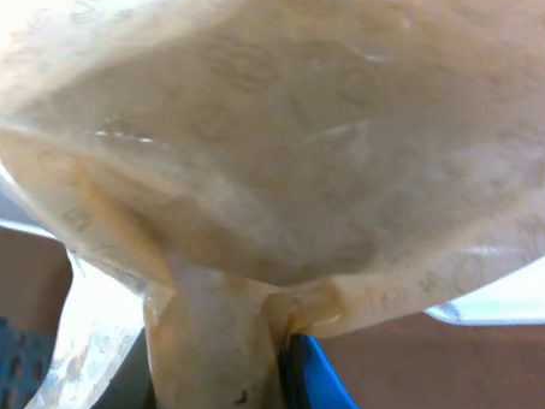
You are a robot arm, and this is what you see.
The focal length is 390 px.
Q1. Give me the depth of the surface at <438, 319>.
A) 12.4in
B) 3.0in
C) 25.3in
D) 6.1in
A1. A

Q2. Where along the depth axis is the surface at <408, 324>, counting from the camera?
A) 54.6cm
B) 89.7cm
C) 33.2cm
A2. C

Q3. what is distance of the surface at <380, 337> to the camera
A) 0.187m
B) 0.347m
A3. B

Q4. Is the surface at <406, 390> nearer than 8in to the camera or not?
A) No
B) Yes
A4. A

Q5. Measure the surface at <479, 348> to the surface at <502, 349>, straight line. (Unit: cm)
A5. 1.4cm

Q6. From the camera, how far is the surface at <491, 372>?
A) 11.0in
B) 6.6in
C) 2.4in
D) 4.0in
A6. A

